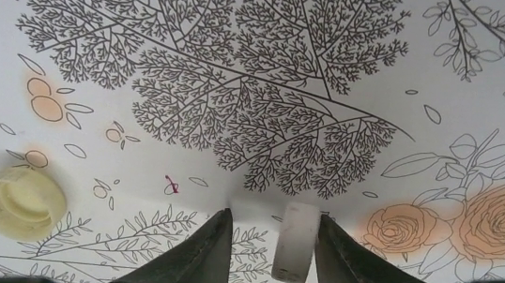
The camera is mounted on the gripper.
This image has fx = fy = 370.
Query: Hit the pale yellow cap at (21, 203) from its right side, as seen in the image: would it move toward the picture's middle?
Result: No
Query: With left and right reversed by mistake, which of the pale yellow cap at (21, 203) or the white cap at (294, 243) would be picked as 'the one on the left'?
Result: The white cap
